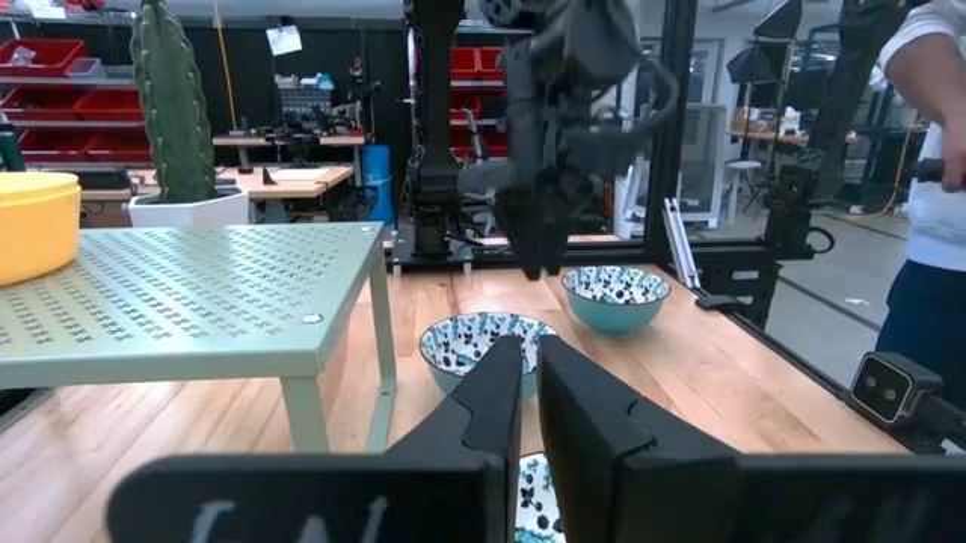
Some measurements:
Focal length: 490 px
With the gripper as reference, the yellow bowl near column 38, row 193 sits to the left.
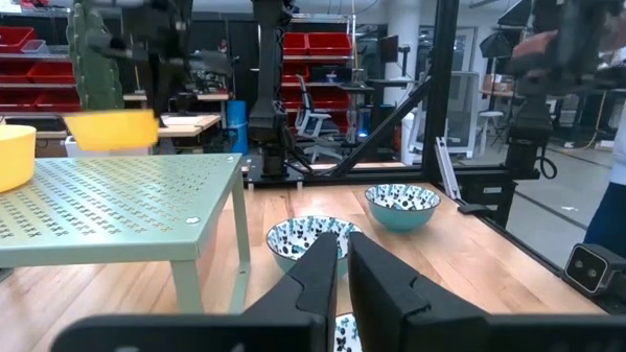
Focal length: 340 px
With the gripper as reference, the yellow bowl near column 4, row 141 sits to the left.
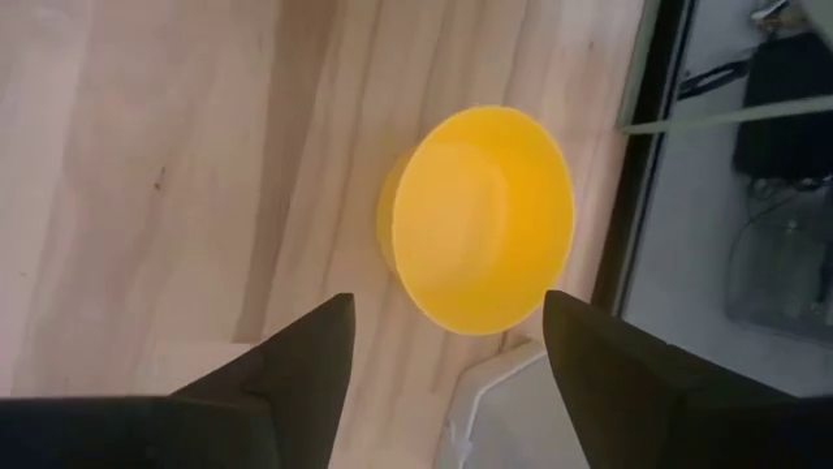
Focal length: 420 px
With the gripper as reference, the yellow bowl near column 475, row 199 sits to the right.
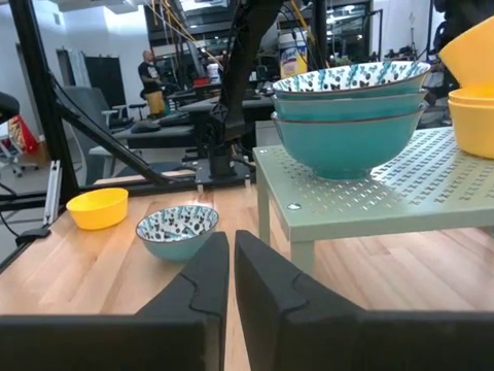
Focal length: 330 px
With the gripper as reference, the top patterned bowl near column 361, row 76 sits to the right.
